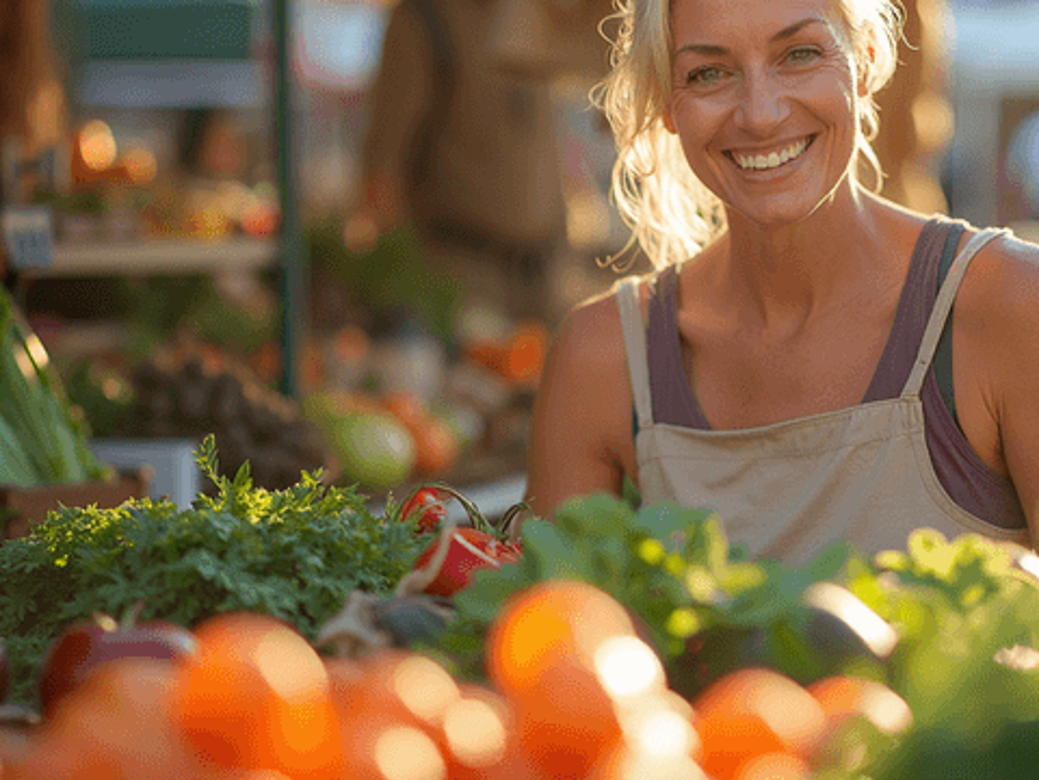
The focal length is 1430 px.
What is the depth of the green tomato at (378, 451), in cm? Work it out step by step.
Endpoints: (332, 446), (415, 446)
Physical size ≈ 24.3 cm
Apparent size = 415 - 332 = 83 px
Depth = focal length · physical size / apparent size = 1430 · 24.3 / 83 = 418.7 cm
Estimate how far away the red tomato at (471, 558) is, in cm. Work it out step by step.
Endpoints: (418, 592), (511, 544)
Physical size ≈ 9.2 cm
Apparent size = √((511 - 418)² + (592 - 544)²) = 105 px
Depth = focal length · physical size / apparent size = 1430 · 9.2 / 105 = 125.3 cm
